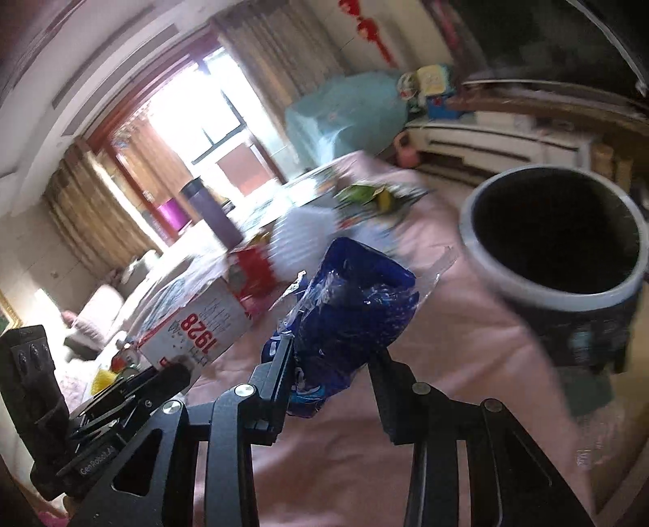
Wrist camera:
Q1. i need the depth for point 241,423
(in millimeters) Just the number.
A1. 62

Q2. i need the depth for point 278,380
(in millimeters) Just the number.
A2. 85

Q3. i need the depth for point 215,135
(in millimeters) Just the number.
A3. 3043

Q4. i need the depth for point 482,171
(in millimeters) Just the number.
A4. 1012

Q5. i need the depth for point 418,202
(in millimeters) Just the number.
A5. 298

